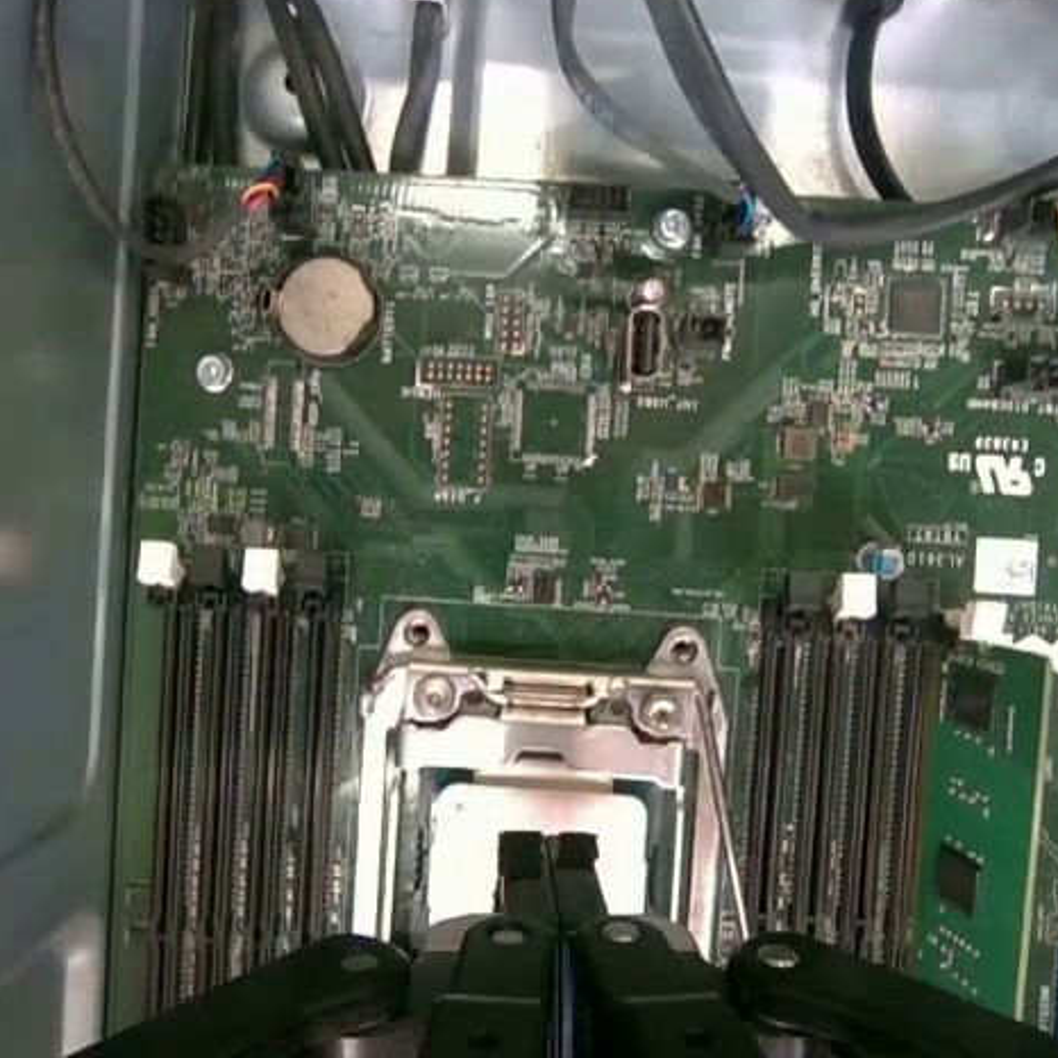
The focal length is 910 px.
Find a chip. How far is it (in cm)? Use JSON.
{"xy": [916, 298], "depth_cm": 18.7}
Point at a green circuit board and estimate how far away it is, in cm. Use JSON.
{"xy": [941, 400], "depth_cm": 18.7}
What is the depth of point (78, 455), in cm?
17.4
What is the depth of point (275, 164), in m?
0.172
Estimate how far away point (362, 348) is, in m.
0.188
